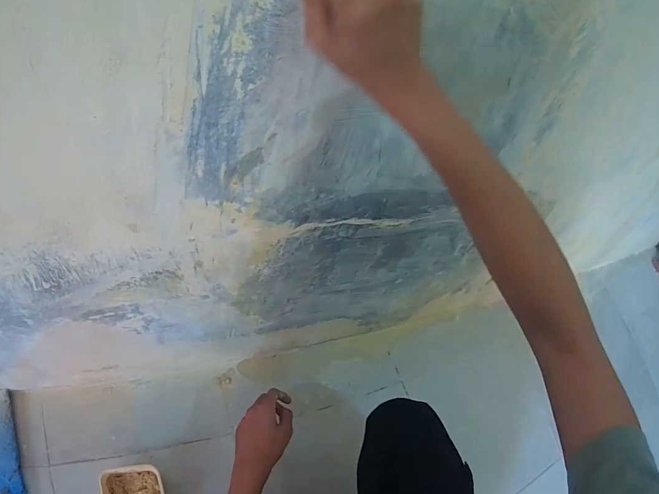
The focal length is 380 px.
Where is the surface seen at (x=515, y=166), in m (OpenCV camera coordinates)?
(0.300, -0.132, 0.552)

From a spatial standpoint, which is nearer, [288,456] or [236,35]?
[236,35]

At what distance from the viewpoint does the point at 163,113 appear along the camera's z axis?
297 mm

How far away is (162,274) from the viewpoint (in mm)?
468

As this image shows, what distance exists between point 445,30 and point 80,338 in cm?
67.8

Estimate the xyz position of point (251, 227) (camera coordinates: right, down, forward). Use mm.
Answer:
(-95, -24, 465)

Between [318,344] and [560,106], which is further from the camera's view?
[318,344]

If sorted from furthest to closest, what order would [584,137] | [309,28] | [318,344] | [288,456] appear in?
[318,344], [288,456], [584,137], [309,28]

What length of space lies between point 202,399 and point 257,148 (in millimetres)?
551

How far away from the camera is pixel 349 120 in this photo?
0.386 m

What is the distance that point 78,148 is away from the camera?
0.282 m

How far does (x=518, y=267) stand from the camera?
0.286 metres

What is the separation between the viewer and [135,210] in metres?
0.367

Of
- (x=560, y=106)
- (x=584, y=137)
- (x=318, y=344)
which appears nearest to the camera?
(x=560, y=106)

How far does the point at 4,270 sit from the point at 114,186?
19.6cm

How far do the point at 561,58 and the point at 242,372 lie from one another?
814 millimetres

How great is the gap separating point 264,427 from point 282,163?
1.126 feet

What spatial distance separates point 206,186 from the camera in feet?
1.259

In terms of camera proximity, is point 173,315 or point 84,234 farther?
point 173,315

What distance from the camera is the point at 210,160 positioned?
0.360m

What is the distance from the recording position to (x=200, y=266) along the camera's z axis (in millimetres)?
486

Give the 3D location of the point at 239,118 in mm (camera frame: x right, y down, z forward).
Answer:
(-80, -121, 335)

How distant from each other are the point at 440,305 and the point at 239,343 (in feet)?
1.642
